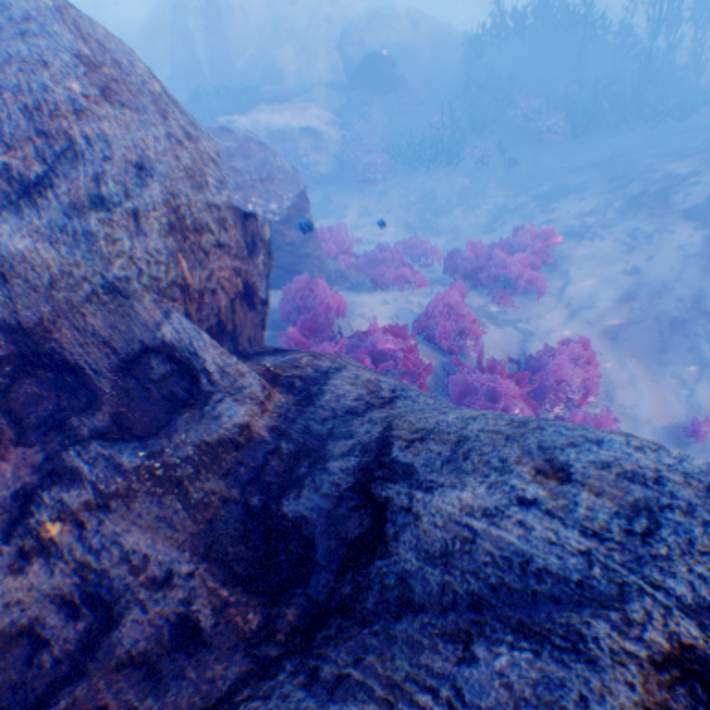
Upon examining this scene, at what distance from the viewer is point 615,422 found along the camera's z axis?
7.95 metres

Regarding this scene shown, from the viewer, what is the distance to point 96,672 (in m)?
3.37

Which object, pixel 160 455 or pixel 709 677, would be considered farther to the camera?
pixel 160 455

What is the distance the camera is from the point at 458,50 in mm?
22284

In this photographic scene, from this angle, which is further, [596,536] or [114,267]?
[114,267]

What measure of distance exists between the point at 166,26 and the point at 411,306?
24.1 m

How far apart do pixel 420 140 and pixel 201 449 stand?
1796cm

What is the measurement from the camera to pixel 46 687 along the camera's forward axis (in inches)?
131

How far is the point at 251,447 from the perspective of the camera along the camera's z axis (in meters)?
4.10

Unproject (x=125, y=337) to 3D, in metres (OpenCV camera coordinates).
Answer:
(-1.62, -0.11, 4.59)

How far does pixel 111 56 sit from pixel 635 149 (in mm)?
14901

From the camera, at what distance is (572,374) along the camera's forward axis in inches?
323

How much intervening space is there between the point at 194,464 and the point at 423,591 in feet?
6.29

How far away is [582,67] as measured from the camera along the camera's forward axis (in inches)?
763

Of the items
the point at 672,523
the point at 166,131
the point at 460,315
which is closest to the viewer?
the point at 672,523

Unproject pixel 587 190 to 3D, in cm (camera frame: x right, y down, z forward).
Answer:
(630, -441, 1532)

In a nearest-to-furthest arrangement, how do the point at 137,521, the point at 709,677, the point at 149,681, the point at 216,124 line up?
the point at 709,677, the point at 149,681, the point at 137,521, the point at 216,124

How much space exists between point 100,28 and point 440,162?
1446 centimetres

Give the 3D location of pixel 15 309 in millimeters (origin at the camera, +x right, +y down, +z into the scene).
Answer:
(-2295, -293, 4490)

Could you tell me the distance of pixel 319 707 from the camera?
265cm

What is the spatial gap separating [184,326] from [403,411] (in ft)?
5.55

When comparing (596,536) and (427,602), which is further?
(427,602)

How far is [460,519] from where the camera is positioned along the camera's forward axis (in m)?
2.91
